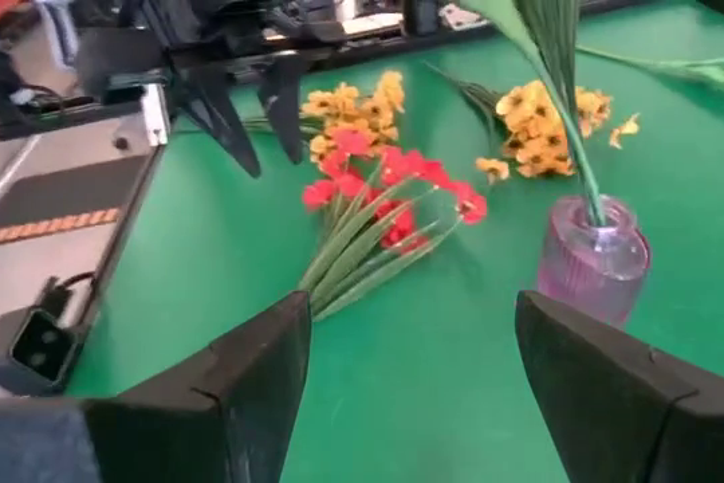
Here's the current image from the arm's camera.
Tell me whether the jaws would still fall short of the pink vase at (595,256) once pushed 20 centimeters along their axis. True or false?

False

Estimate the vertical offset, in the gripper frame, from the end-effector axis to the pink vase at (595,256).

Down by 3.6 centimeters

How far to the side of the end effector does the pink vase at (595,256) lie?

Right by 11.1 centimeters

